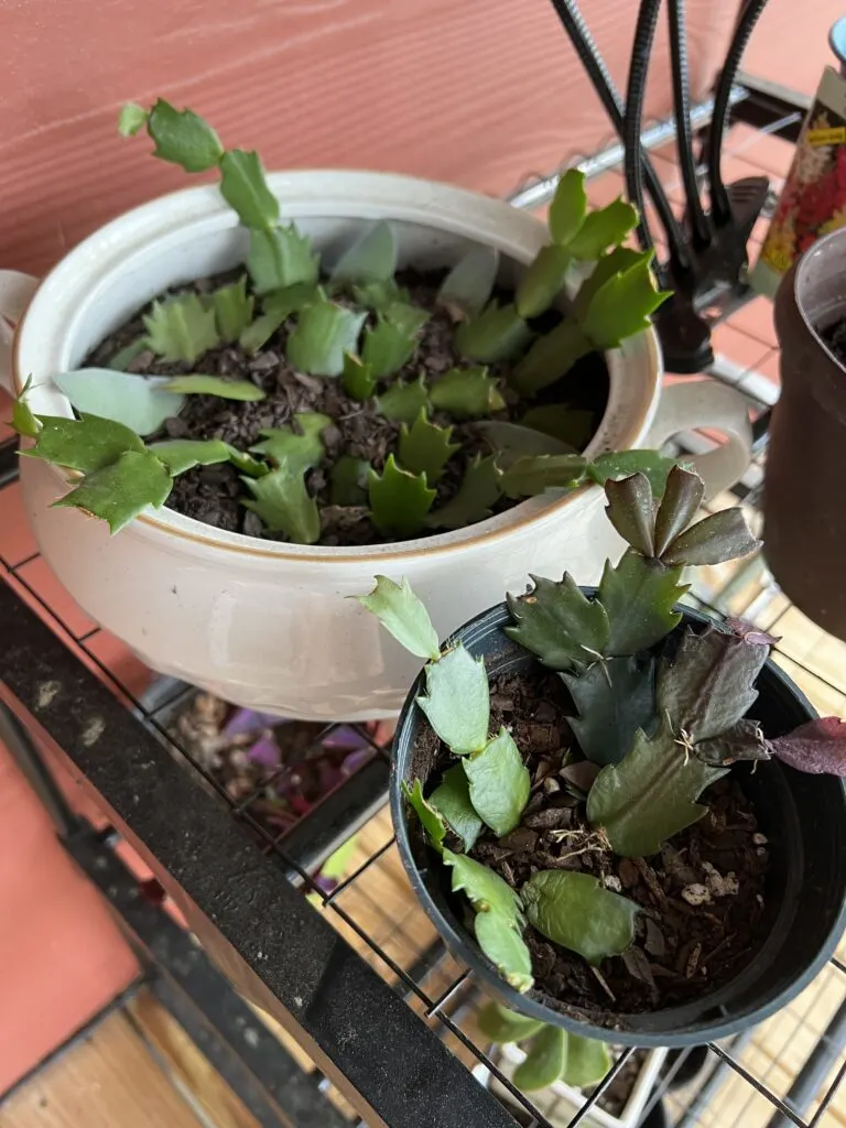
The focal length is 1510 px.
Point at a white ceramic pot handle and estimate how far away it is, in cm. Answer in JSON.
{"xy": [709, 416], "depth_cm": 46.8}
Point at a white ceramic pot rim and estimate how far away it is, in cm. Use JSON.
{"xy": [359, 205], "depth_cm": 52.8}
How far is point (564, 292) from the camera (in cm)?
50.7
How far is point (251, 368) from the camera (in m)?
0.500
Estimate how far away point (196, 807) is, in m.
0.449
